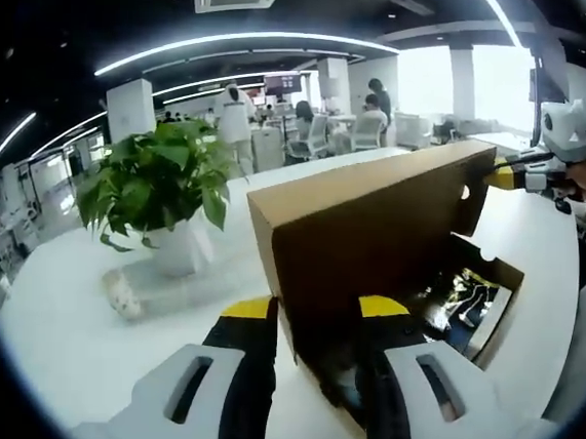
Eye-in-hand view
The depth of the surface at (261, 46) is 3.99 m.
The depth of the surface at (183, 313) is 0.33 m.
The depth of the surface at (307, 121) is 2.85 m.
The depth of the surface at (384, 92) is 2.79 m.
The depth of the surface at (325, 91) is 3.45 m.
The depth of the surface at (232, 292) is 0.37 m.
